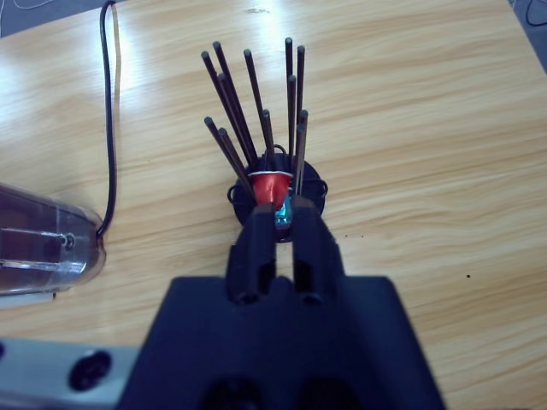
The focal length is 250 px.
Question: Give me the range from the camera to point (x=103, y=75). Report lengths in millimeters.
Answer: 350

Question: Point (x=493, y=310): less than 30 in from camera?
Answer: Yes.

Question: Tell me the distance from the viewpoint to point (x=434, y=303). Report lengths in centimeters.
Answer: 28.2

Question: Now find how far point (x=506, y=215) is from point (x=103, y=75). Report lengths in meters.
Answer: 0.555

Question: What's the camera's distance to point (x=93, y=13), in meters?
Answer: 0.372

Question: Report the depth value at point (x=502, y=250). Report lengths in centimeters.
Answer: 29.2

